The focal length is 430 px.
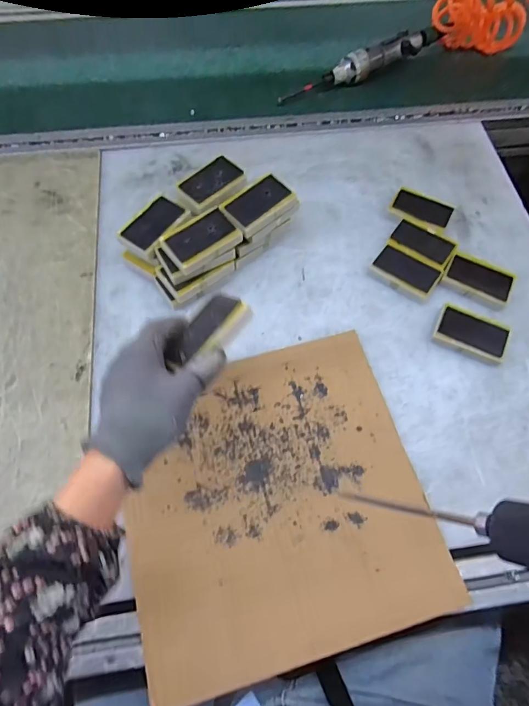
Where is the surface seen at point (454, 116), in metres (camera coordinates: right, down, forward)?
(0.301, -0.376, 0.683)

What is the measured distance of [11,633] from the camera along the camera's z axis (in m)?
0.243

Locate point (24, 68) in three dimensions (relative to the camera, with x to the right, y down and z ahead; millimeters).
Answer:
(-394, -467, 707)

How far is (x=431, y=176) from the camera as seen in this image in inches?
24.67

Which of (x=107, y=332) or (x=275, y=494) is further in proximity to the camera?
(x=107, y=332)

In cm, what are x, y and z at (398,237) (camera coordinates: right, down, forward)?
(17.5, -15.0, 56.2)

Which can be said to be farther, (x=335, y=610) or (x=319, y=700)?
(x=319, y=700)

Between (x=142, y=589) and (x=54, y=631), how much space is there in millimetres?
135

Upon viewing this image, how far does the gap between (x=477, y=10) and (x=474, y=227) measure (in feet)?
1.218

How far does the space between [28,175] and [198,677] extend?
64.0 centimetres

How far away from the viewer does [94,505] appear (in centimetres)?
27.5

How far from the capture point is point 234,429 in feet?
1.500

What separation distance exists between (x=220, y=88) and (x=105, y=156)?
222 mm

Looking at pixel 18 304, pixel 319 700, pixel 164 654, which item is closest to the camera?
pixel 164 654

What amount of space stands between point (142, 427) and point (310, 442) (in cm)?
21.6

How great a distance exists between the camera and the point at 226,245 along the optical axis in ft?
1.597

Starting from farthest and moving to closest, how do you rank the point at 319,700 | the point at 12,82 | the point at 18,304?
1. the point at 12,82
2. the point at 18,304
3. the point at 319,700

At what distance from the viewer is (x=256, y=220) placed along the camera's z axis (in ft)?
1.630

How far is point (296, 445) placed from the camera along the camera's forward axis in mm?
452

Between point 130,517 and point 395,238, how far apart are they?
455 mm

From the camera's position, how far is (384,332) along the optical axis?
516 millimetres

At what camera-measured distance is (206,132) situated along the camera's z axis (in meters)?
0.659

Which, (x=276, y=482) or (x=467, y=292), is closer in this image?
(x=276, y=482)
